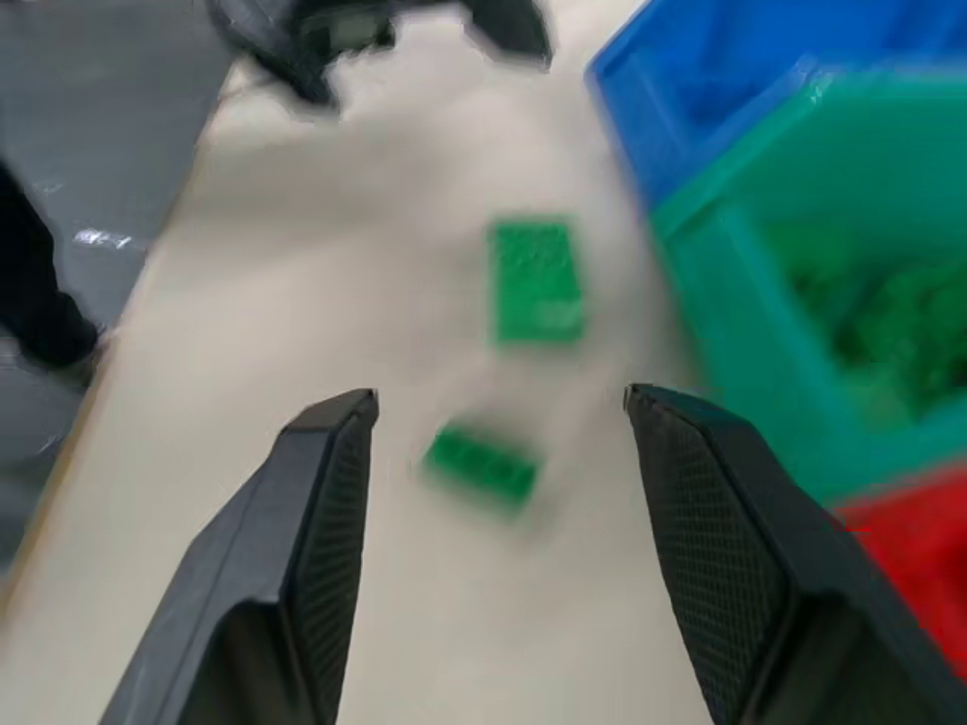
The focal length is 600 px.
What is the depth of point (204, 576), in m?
0.061
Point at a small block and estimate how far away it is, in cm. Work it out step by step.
Pixel: (481, 464)
Edges: (436, 440), (532, 488)
Span in the image = √((532 − 436)² + (488 − 440)²) = 107 px
Physical span ≈ 3.2 cm
Depth = focal length × physical span / span in the image = 600 × 3.2 / 107 = 17.9 cm
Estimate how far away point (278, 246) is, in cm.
25.0
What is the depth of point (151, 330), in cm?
21.8
